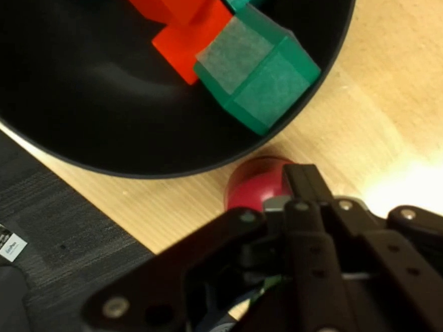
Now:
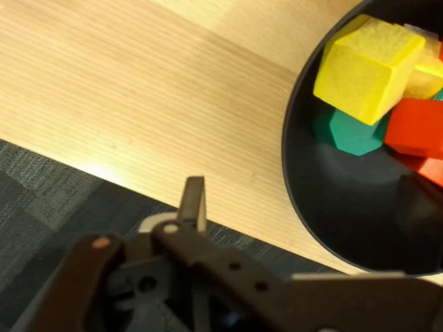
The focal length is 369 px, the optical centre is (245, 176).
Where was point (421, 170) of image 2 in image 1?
[157, 42]
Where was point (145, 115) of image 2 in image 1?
out of view
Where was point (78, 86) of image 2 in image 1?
out of view
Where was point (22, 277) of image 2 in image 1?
out of view
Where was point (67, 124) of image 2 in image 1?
out of view
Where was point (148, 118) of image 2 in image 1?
out of view
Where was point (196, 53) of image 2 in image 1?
out of view
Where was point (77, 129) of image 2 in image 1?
out of view
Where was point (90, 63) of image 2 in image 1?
out of view
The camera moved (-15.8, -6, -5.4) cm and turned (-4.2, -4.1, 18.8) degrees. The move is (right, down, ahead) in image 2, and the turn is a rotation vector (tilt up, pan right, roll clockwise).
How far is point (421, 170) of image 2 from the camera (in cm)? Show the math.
Same point in image 1: (157, 42)
Lens distortion: small
With the camera's turn undone = (157, 42) rotated by (4.2, 4.1, -18.8) degrees = (139, 46)
Disparity in x = 139 - 421 = -282 px
Pixels from centre = 139 - 245 = -106 px
Depth = (focal length * move right - pixels from centre * move ahead) / disparity = (369 * (-15.8) - (-106) * (-5.4)) / (-282) = (-5830.2 - 572.4) / (-282) = -6402.6 / (-282) = 22.7 cm
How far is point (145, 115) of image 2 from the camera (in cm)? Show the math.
Same point in image 1: out of view, so can't triangulate
Depth ≈ 26.3 cm
